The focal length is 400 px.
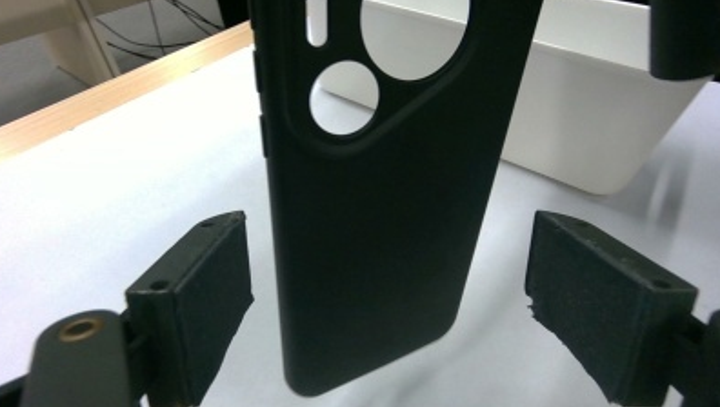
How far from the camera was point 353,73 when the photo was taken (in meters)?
0.330

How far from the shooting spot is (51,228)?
0.253 meters

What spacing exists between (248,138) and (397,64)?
0.436 feet

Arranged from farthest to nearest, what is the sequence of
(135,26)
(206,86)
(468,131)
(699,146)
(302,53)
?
(135,26) > (206,86) > (699,146) > (468,131) > (302,53)

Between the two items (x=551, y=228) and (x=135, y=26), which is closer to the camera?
(x=551, y=228)

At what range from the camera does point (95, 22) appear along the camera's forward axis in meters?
1.396

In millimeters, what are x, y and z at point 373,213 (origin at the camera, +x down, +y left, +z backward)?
(3, -4, -112)

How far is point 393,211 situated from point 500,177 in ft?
0.660

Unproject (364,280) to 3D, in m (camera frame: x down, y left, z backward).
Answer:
(0.025, -0.001, -0.125)

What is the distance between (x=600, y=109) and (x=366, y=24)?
0.553ft

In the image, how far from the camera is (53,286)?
222 mm

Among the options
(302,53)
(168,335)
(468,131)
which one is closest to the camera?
(168,335)

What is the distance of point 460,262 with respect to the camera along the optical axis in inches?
5.60

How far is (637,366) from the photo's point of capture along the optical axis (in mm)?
64

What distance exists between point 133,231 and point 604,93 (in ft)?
0.981

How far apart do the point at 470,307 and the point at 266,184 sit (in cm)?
16.2

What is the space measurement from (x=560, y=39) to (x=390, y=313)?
0.927ft

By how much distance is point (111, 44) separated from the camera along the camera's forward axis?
1.801 metres

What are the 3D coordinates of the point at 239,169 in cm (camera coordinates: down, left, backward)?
(-2.5, 9.1, -29.6)

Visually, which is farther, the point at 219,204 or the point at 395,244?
the point at 219,204

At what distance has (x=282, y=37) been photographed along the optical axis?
0.263ft

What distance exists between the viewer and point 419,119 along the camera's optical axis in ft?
0.345

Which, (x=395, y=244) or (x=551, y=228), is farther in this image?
(x=395, y=244)
